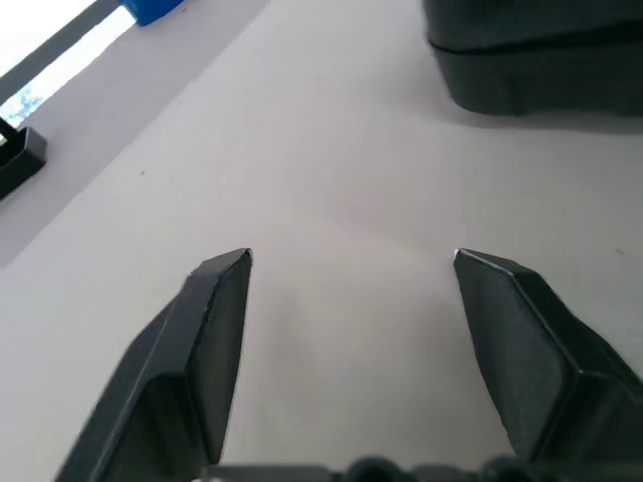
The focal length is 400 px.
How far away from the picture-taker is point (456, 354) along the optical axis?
0.085 metres

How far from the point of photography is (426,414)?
0.080m

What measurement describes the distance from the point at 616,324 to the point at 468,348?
2.7 centimetres

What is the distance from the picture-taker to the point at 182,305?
6.9 cm

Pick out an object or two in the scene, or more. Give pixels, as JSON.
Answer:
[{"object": "case", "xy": [532, 50]}]

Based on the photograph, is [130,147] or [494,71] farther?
[130,147]

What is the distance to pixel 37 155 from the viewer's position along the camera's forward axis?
1.208 feet

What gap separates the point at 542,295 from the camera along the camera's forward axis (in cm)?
7.2

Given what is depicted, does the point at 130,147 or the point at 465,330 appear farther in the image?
the point at 130,147

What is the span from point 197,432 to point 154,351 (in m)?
0.016

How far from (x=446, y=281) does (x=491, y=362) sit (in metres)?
0.026

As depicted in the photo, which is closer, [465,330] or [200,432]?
[200,432]

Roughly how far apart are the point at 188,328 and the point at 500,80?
0.406 ft

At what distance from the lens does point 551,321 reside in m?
0.066

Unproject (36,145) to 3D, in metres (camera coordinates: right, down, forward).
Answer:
(-0.278, -0.098, 0.388)

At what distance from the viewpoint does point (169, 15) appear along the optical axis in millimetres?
517

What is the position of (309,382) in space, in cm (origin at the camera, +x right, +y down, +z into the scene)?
(-0.2, 3.4, 9.9)

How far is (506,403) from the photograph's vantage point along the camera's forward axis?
73mm
